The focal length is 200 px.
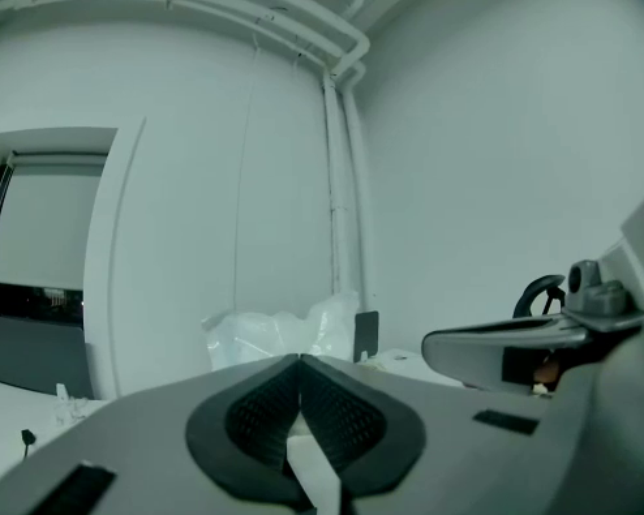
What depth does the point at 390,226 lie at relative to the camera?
45.88 inches

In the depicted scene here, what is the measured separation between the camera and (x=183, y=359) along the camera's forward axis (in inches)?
22.21

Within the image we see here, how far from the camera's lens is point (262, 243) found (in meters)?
0.821

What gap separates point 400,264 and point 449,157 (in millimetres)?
646

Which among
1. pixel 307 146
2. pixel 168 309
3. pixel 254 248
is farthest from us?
pixel 307 146

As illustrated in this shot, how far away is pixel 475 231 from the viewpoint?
2.717 ft

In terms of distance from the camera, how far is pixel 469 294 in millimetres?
829

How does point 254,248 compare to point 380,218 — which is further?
point 380,218

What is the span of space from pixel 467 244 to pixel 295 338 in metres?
1.031

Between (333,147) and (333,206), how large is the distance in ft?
1.266

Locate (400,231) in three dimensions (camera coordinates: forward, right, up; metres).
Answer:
(1.114, 0.459, 0.151)

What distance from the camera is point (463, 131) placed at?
0.842 m

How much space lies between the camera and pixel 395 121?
1.146 m

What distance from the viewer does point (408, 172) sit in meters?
1.088

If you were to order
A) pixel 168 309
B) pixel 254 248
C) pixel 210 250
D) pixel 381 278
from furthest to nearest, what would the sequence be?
pixel 381 278
pixel 254 248
pixel 210 250
pixel 168 309

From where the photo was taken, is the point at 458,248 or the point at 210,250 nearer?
the point at 210,250

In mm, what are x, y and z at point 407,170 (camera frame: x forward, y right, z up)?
(1092, 516, 519)

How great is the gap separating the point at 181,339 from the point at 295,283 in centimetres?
52.7

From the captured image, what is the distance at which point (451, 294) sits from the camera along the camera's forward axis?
0.893m

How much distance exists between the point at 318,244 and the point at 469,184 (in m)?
0.825

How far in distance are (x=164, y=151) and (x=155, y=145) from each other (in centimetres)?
5.3

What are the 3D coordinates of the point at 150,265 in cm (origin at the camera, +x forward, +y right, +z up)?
(54.5, -60.1, -2.6)

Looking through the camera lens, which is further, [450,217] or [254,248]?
[450,217]
